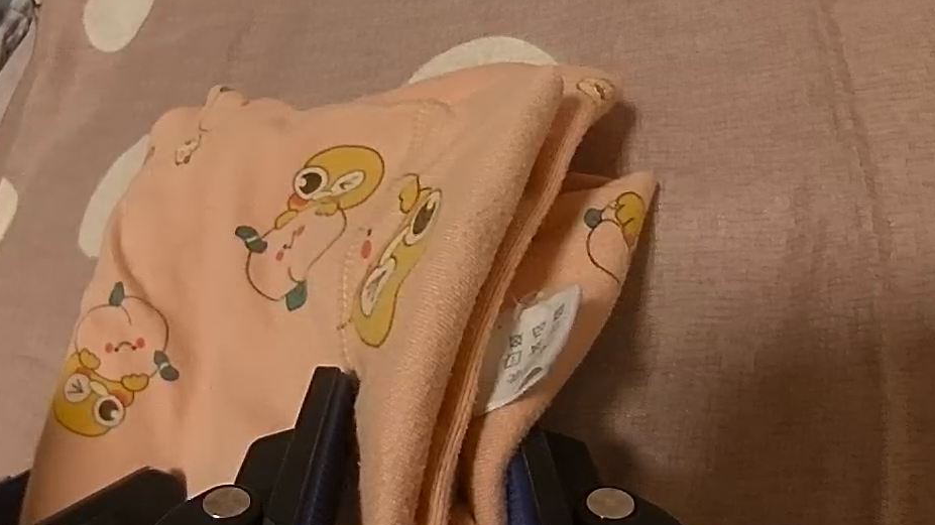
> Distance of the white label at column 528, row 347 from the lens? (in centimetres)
10.4
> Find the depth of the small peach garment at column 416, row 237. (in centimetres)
12.2
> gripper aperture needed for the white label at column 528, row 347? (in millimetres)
11
